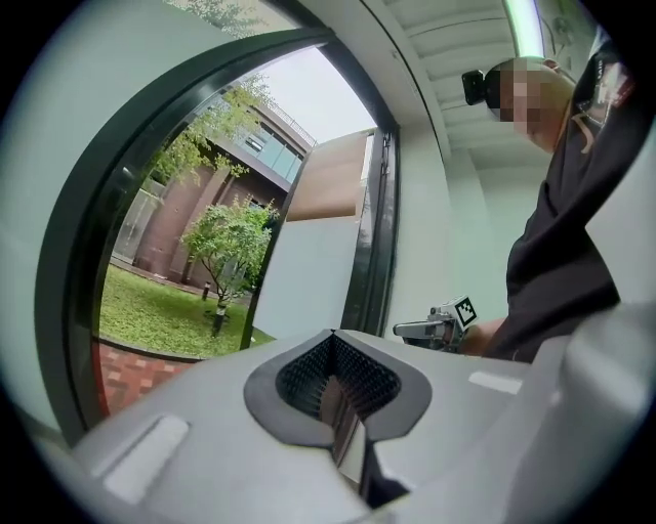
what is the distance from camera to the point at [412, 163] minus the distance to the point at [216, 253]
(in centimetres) Approximately -177 cm.
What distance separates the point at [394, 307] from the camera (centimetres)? Approximately 68 cm.
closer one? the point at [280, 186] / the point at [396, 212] The point at [396, 212].
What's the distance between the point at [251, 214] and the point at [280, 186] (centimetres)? Approximately 463 cm.
